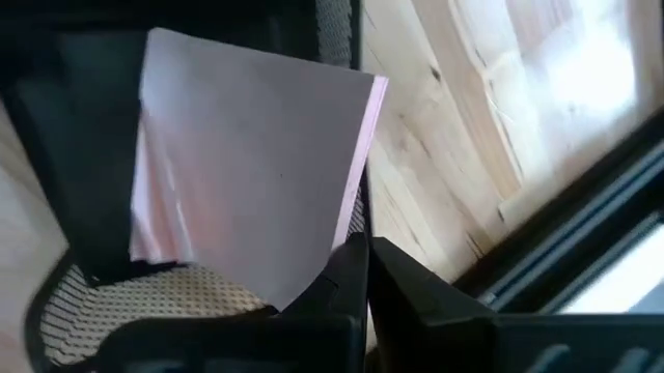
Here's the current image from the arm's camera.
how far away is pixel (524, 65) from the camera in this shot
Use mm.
The depth is 166 mm.
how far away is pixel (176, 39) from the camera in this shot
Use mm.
The depth is 112 mm.
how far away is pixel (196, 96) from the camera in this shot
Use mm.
The depth is 116 mm.
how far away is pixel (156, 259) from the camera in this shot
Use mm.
The depth is 133 mm.
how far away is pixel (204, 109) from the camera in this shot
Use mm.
The depth is 117 mm.
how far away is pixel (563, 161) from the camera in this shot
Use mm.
The depth is 199 mm.
